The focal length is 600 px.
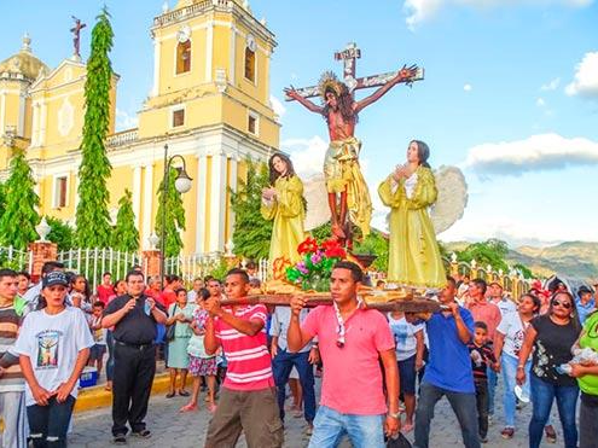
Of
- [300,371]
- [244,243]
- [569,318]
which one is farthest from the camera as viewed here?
[244,243]

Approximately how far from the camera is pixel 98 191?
22.2 meters

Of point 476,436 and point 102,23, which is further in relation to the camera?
point 102,23

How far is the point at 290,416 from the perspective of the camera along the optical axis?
8.49 metres

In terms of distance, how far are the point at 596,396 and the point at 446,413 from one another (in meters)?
4.13

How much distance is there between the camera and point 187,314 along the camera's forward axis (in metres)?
9.59

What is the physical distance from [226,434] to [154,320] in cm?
262

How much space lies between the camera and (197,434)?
734cm

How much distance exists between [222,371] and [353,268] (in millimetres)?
6147

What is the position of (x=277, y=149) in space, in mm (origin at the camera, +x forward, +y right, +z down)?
(33604, -1216, -4166)

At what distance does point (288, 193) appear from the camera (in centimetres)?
868

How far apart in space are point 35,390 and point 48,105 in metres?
36.4

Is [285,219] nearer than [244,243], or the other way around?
[285,219]

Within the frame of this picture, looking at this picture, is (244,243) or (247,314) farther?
(244,243)

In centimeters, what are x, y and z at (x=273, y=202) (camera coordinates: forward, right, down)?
(871, -37, -31)

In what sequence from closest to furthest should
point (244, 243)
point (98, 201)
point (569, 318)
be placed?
point (569, 318), point (98, 201), point (244, 243)

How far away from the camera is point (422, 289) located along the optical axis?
22.0ft

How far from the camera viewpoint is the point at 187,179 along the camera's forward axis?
14.4 meters

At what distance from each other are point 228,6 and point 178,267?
51.7 feet

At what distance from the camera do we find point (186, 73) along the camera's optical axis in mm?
31112

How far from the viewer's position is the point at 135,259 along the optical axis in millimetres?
17598

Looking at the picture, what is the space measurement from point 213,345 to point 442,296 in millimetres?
2162

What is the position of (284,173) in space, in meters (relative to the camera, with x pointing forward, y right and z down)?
(8.81, -0.21, -0.74)
